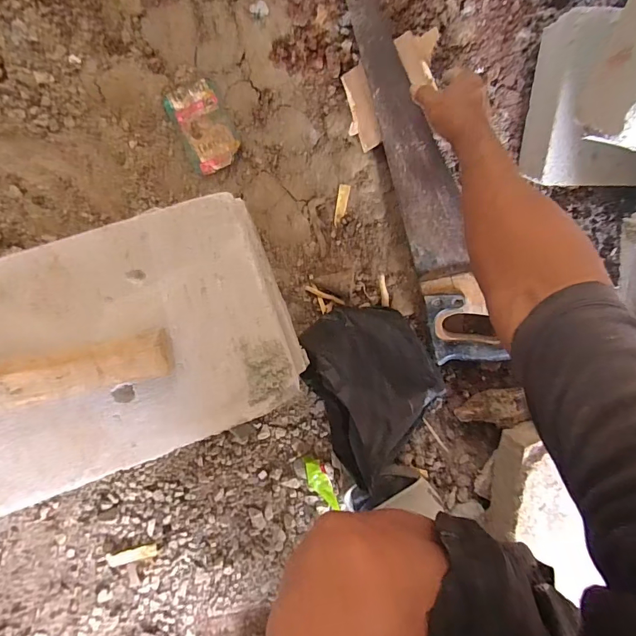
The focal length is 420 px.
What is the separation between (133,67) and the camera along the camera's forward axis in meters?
0.543

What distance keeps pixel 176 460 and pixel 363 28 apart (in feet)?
2.016

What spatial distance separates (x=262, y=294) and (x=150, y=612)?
526mm

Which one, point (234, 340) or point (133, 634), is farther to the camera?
point (133, 634)

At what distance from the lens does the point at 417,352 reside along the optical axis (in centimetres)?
56.1

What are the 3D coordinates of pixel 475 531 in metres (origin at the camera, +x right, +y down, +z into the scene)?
(0.122, 0.163, 0.324)

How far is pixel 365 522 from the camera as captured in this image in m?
0.327

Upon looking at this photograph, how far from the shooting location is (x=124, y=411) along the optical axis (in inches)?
14.48

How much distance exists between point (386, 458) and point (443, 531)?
0.608 feet

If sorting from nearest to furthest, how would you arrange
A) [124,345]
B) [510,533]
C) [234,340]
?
[124,345]
[234,340]
[510,533]

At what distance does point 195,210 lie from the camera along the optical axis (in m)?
0.357

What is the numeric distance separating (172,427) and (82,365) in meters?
0.089

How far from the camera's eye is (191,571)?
24.36 inches

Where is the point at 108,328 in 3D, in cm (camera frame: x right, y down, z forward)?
(-17.2, 0.7, 35.8)

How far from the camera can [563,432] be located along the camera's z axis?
0.225 metres

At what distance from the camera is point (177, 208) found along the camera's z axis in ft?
1.165

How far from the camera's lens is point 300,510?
0.631 metres

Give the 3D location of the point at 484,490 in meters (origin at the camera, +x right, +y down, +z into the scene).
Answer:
(0.249, 0.255, 0.620)

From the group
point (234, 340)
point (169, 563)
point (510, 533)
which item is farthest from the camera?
point (169, 563)

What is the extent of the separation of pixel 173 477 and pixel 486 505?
454mm

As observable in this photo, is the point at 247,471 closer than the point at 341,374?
No

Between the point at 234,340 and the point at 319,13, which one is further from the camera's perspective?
the point at 319,13

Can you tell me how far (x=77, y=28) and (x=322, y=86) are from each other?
32.9 centimetres
